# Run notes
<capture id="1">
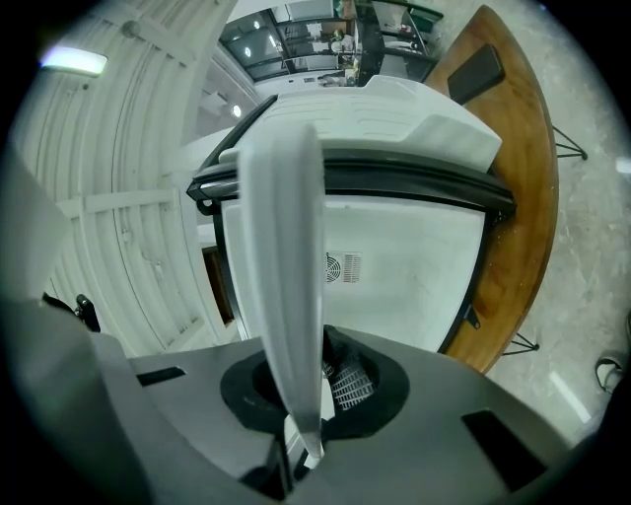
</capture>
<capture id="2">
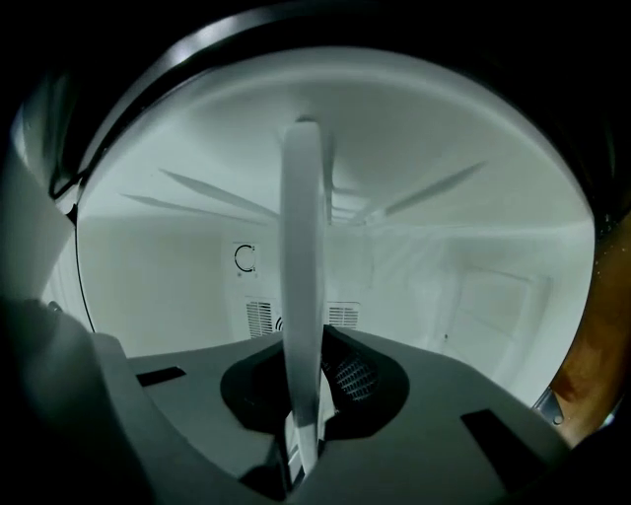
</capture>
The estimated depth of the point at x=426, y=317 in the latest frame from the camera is 0.22 metres.
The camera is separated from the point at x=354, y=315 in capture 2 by 0.23 metres.
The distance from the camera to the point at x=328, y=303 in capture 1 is 0.47 metres.
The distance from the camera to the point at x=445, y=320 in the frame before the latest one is 0.22 metres.
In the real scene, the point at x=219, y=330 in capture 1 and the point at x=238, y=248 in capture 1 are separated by 2.24 metres, point to point.
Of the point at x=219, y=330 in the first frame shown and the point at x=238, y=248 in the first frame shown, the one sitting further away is the point at x=219, y=330 in the first frame shown.
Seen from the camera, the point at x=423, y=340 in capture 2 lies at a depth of 0.22 metres.
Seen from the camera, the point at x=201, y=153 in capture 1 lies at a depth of 1.00 metres.
